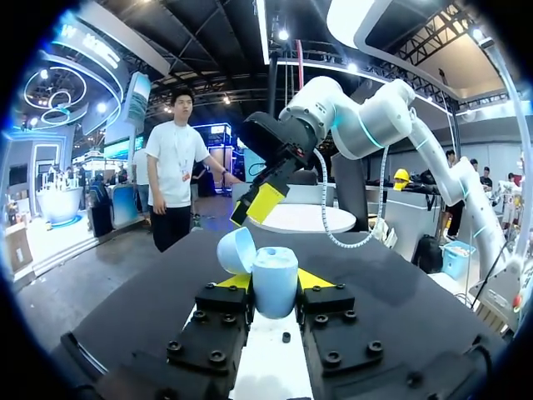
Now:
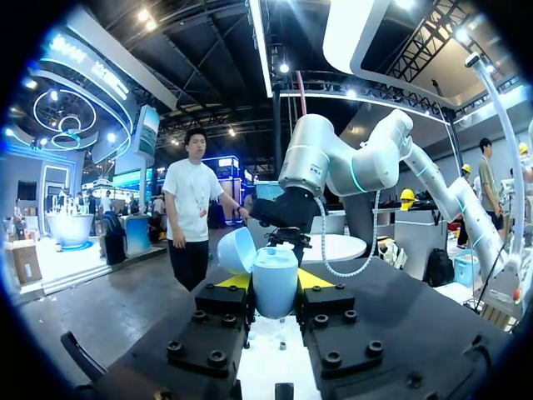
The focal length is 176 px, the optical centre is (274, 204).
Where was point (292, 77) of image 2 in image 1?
[292, 45]
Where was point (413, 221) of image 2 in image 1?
[406, 202]
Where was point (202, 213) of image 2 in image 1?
[185, 177]
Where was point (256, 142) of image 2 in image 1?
[252, 111]
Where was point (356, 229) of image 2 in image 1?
[346, 203]
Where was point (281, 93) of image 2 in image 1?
[279, 61]
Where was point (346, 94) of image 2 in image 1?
[347, 68]
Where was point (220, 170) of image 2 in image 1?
[212, 138]
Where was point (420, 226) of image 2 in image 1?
[413, 209]
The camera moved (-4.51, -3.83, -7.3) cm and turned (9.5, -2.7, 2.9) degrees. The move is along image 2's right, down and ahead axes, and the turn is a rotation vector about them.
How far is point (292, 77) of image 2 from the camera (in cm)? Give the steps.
Same point in image 1: (292, 45)
Lens distortion: too large to triangulate
Depth by eye ≈ 270.0 cm
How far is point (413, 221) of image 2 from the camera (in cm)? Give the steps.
Same point in image 1: (406, 202)
Lens distortion: too large to triangulate
Depth by eye ≈ 156.7 cm
